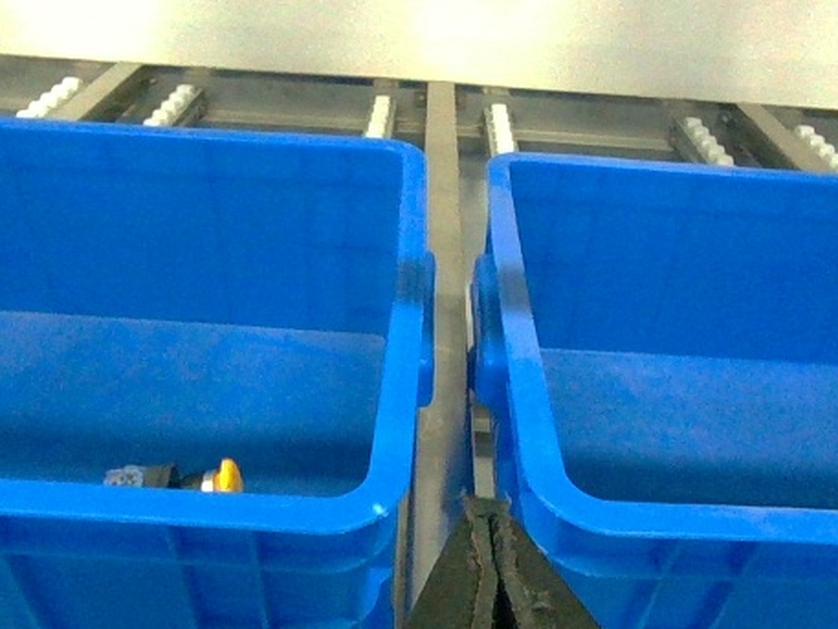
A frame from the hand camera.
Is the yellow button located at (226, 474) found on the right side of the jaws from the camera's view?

No

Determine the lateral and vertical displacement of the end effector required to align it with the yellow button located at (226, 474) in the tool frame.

12.0 cm left; 19.0 cm down

